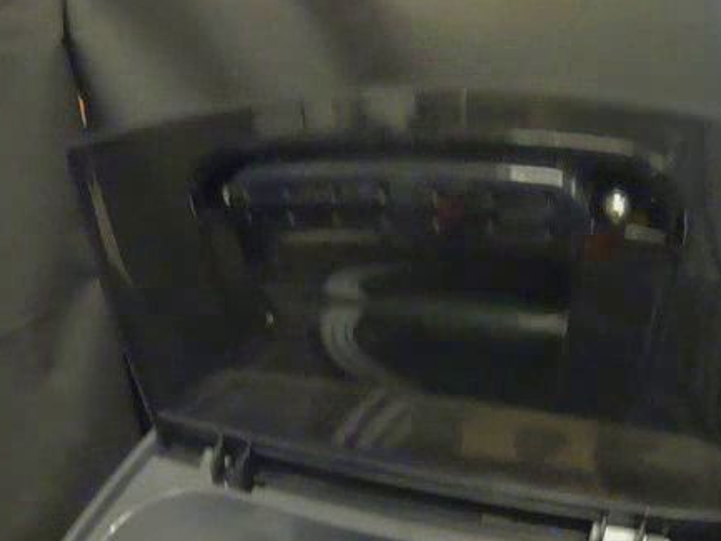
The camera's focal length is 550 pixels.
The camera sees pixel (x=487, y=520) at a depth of 26.1 centimetres.
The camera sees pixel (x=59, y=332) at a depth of 62.1 centimetres.
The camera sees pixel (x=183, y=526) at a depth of 30.1 centimetres.
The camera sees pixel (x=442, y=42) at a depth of 59.3 centimetres.
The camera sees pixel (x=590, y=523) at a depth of 24.3 centimetres.
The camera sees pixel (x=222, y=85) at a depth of 62.2 centimetres.
